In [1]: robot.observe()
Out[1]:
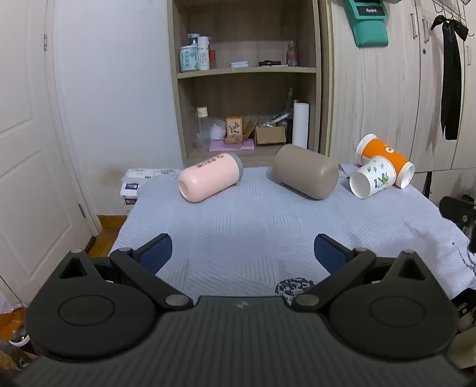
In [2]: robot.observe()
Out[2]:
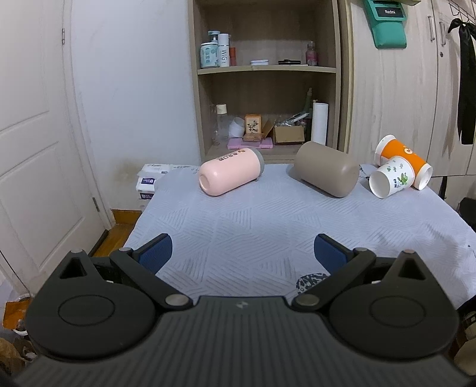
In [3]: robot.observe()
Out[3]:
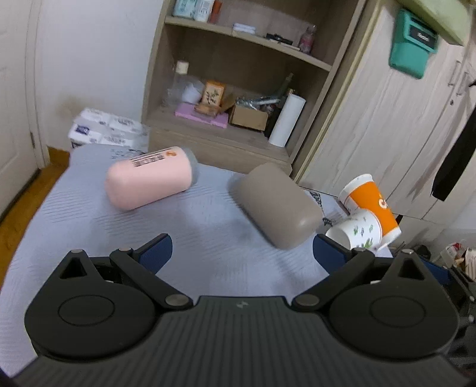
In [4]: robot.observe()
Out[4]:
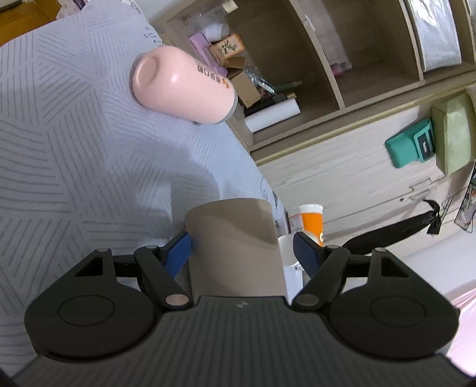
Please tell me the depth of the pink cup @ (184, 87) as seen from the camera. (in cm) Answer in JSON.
{"estimate_cm": 16.6}
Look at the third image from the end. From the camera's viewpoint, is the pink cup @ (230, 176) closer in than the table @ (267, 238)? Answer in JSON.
{"estimate": false}
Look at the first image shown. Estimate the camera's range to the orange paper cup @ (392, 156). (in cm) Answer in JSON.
{"estimate_cm": 38.7}
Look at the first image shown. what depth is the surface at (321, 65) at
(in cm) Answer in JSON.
{"estimate_cm": 60.9}
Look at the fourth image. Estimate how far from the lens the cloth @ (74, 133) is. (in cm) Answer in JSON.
{"estimate_cm": 11.1}
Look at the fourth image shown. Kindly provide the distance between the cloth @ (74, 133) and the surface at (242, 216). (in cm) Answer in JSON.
{"estimate_cm": 12.6}
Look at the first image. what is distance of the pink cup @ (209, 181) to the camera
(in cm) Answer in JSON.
{"estimate_cm": 36.4}
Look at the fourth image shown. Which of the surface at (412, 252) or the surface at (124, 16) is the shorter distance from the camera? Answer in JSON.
{"estimate": "surface at (124, 16)"}
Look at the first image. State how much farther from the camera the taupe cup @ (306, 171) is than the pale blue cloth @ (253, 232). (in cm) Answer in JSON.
{"estimate_cm": 4.6}
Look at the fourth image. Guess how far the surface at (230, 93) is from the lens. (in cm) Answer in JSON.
{"estimate_cm": 22.1}
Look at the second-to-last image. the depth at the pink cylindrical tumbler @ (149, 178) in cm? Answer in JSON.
{"estimate_cm": 23.7}
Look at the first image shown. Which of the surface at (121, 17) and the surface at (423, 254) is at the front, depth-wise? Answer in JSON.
{"estimate": "surface at (423, 254)"}
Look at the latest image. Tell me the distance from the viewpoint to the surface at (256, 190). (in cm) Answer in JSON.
{"estimate_cm": 36.4}
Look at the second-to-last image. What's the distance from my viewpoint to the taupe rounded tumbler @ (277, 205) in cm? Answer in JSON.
{"estimate_cm": 26.0}
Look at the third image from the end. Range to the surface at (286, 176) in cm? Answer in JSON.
{"estimate_cm": 43.4}
